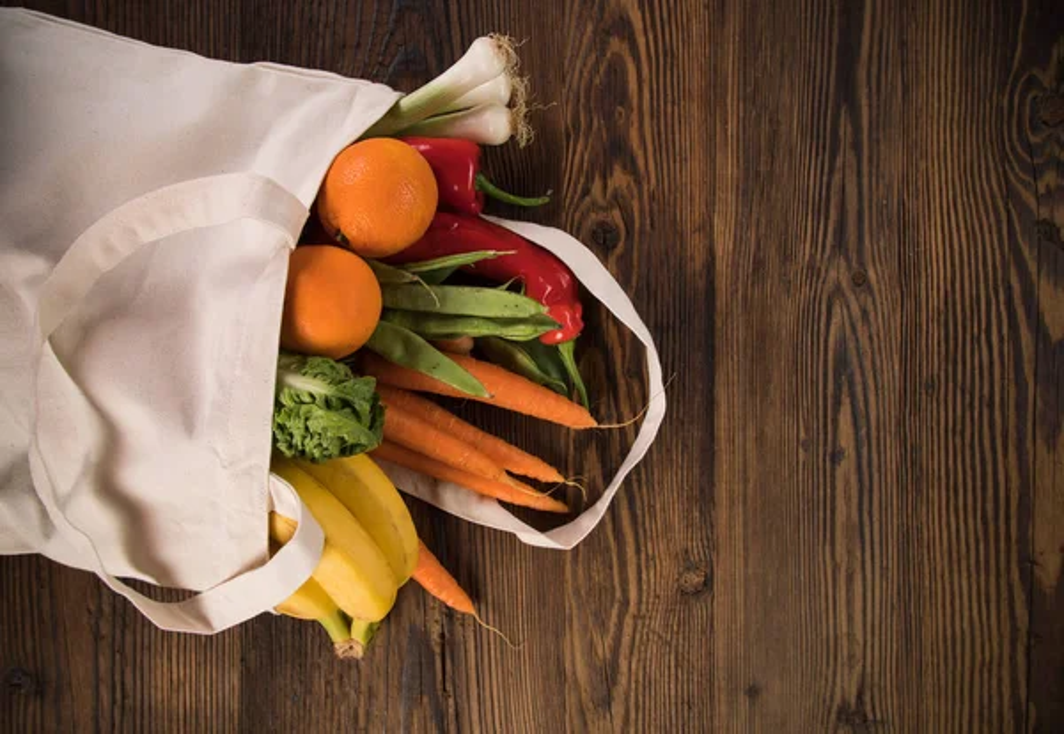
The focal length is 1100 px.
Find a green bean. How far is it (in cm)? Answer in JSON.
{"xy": [470, 325], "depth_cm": 74.5}
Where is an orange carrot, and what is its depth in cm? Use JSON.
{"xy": [495, 385], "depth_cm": 76.9}
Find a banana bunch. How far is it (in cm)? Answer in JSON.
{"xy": [348, 546], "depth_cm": 69.4}
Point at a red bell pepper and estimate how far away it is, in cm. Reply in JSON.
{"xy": [506, 266], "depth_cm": 77.1}
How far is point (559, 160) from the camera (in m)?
0.824
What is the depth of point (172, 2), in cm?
82.2
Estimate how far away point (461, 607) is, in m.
0.808
